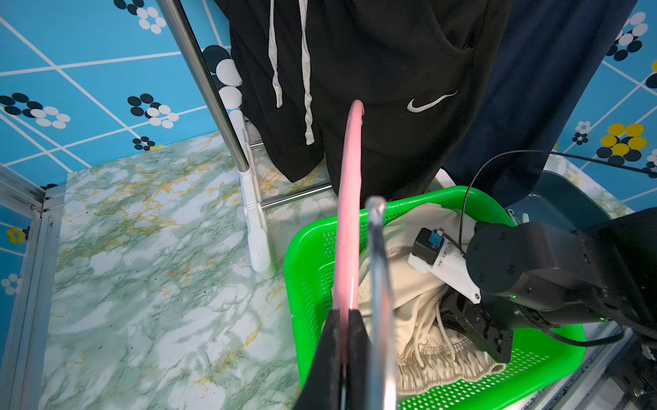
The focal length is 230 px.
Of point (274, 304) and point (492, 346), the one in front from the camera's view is point (492, 346).
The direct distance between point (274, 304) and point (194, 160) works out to 36.3 centimetres.
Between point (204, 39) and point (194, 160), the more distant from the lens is point (194, 160).
